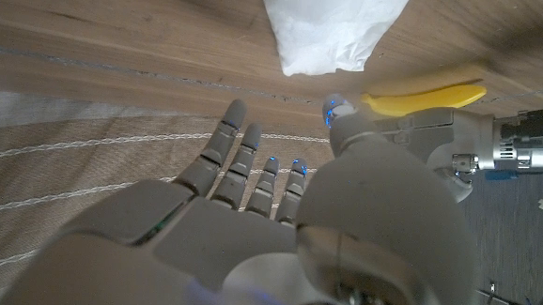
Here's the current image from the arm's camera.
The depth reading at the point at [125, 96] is 44 centimeters.
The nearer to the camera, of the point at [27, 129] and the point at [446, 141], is the point at [446, 141].
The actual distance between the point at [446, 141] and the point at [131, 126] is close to 64 centimeters.
